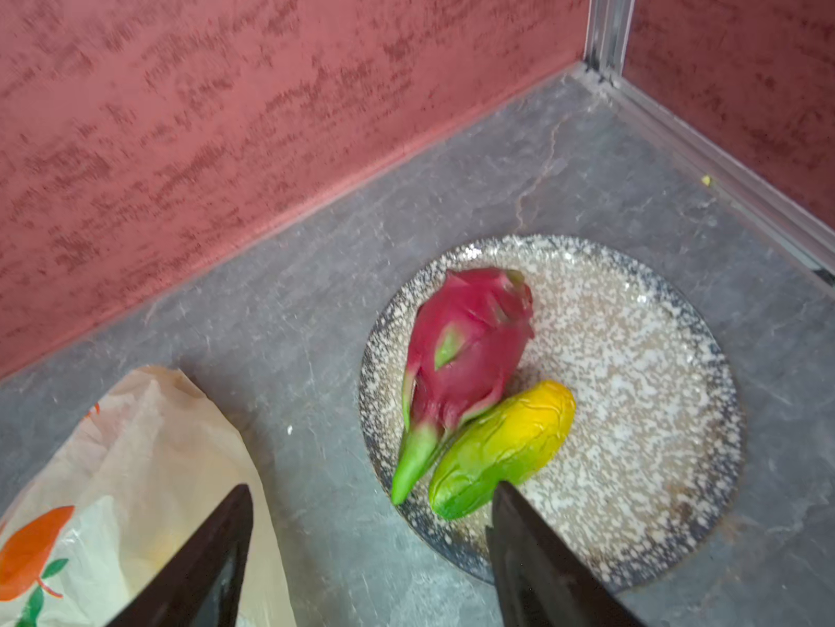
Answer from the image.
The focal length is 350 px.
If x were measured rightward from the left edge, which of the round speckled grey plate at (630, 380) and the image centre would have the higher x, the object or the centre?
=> the object
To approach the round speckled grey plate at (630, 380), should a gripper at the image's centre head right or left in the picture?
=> right
